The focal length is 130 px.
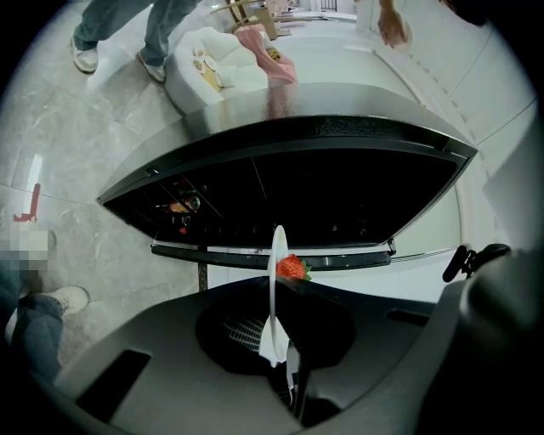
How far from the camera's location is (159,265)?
52.4 cm

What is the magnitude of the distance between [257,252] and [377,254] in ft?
1.26

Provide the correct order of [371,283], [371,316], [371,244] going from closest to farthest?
1. [371,316]
2. [371,244]
3. [371,283]

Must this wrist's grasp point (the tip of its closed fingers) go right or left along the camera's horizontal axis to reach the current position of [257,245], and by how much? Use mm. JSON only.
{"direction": "left", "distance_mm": 55}

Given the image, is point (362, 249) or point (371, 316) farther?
point (362, 249)

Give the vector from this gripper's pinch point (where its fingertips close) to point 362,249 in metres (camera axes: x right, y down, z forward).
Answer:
(0.271, 0.050, 0.229)

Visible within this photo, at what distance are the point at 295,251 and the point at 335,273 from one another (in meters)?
0.50

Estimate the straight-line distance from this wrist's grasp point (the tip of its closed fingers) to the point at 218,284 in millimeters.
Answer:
879

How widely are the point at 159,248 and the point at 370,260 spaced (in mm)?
853

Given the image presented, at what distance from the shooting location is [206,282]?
79.7cm

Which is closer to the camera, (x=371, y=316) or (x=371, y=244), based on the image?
(x=371, y=316)

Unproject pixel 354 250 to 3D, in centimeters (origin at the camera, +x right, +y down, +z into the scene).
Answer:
(25.0, 10.5, 34.4)

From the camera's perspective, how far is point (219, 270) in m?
0.80

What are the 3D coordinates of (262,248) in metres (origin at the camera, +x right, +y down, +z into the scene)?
(-0.030, 0.106, 0.405)

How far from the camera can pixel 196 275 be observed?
798mm

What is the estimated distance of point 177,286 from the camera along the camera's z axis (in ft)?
2.04

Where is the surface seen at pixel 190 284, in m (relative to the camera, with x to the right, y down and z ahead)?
(-0.554, 0.471, 0.732)

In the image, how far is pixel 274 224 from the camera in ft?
1.36

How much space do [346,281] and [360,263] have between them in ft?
1.56

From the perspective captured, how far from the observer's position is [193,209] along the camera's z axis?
0.43 metres

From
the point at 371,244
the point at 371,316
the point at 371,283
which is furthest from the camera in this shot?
the point at 371,283

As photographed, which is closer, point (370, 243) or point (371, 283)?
point (370, 243)

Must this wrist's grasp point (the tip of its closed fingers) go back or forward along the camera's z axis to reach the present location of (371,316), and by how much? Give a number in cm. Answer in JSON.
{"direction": "back", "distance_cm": 7.4}

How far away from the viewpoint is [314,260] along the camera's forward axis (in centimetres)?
36.1

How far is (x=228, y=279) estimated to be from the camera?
0.78 meters

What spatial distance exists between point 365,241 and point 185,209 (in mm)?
618

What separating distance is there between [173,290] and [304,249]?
0.79 m
